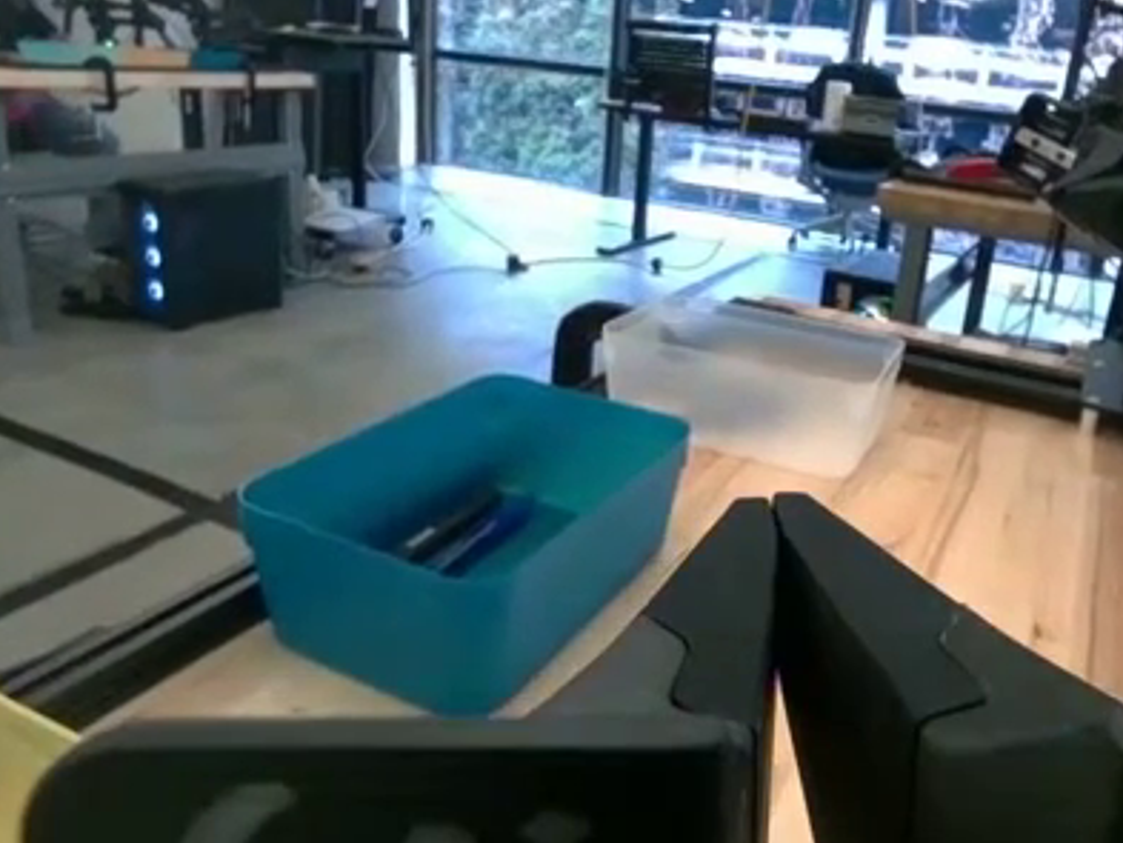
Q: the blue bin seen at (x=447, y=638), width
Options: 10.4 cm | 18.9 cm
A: 18.9 cm
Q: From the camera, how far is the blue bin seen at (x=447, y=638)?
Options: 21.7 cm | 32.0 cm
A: 32.0 cm
